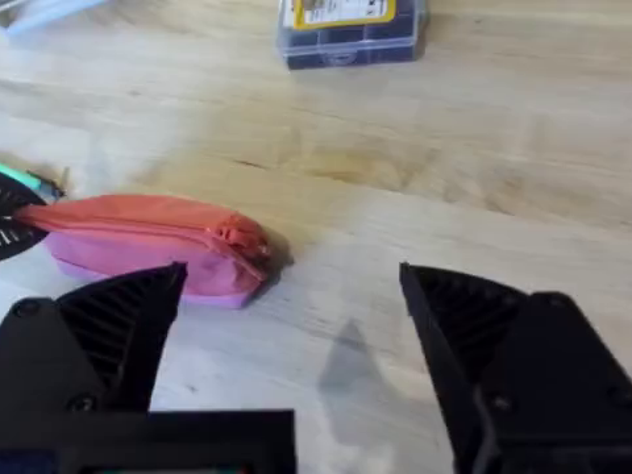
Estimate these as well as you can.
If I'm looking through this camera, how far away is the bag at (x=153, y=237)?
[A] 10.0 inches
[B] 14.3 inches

[B]

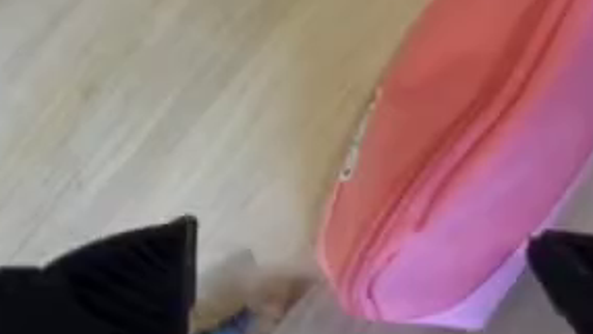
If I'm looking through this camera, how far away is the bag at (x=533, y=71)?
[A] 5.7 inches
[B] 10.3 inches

[B]

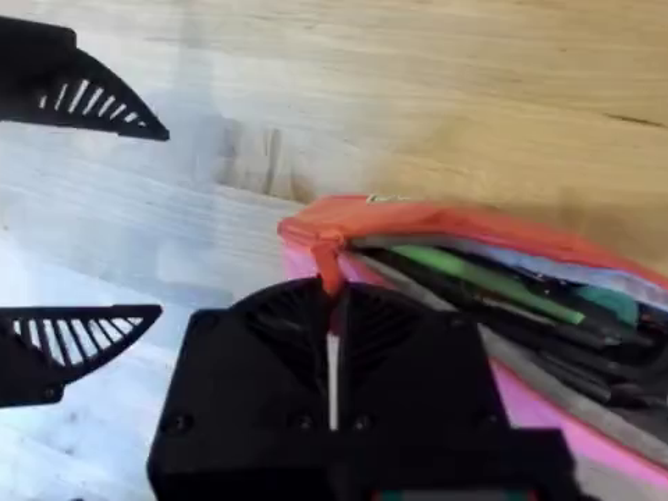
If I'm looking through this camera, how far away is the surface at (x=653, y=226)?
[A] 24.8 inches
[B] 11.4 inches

[B]

